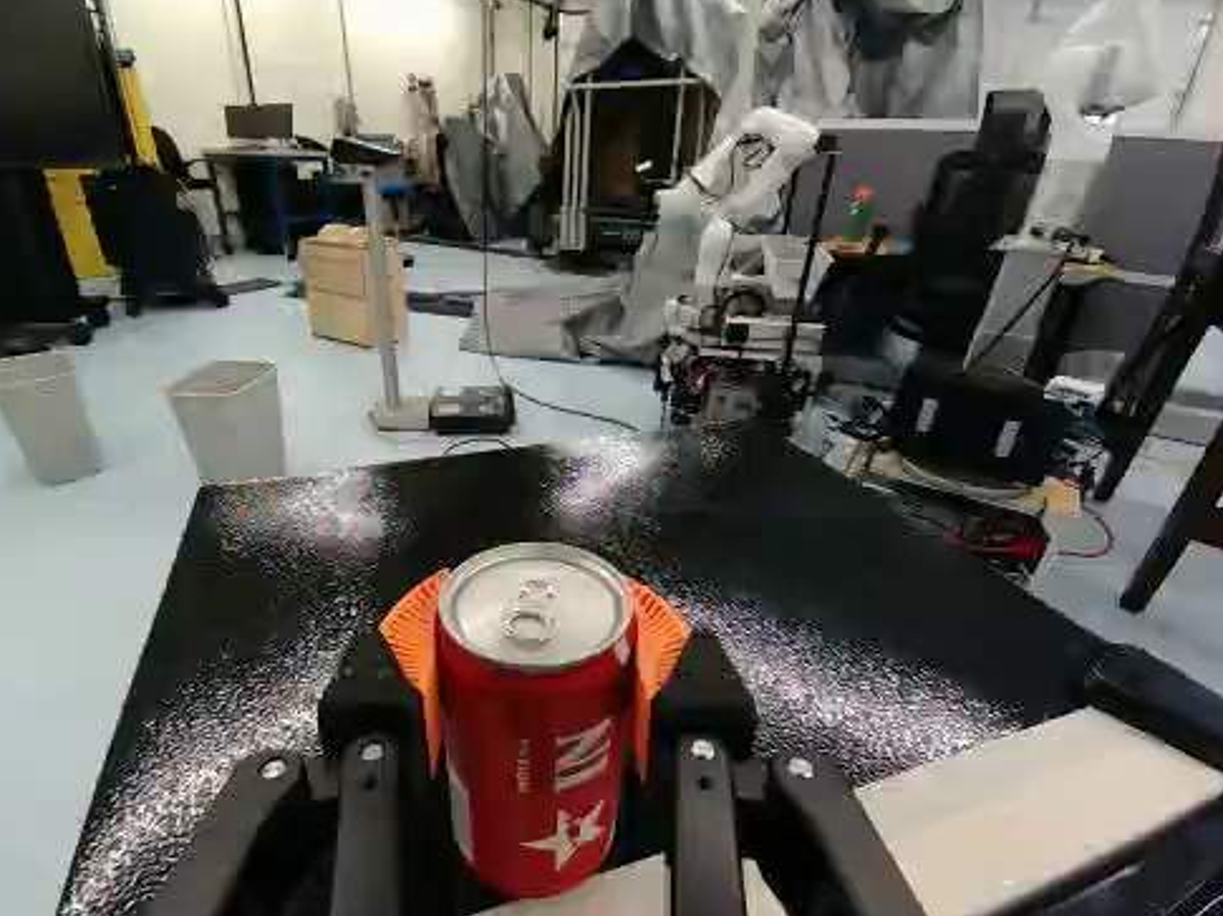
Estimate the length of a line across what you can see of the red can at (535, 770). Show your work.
Physical span: about 11.1 cm
Edge pixels: (535, 543), (535, 894)
Apparent span = 894 - 543 = 351 px
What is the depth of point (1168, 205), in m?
2.29
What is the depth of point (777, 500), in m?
0.43
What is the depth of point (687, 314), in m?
2.35
